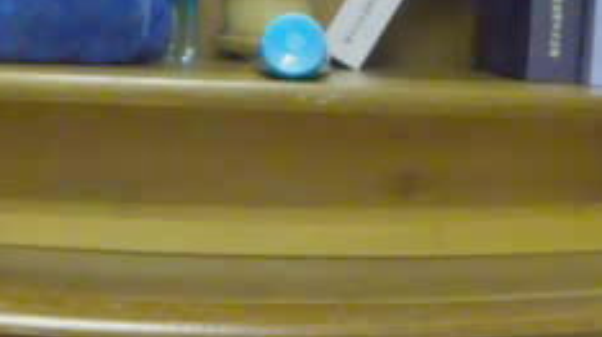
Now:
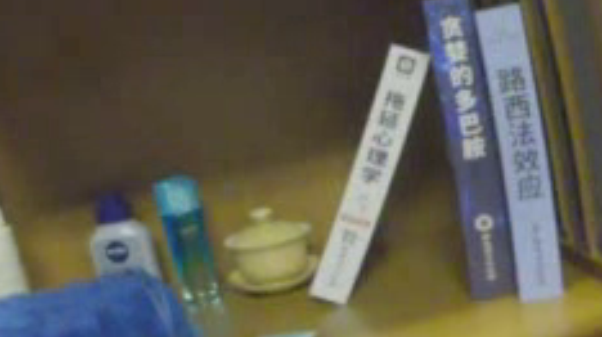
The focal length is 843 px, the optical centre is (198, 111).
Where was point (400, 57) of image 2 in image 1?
out of view
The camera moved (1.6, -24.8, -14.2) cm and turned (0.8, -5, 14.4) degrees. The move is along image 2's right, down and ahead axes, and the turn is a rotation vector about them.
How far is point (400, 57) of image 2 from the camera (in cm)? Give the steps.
In image 1: out of view, so can't triangulate
Depth ≈ 66.7 cm
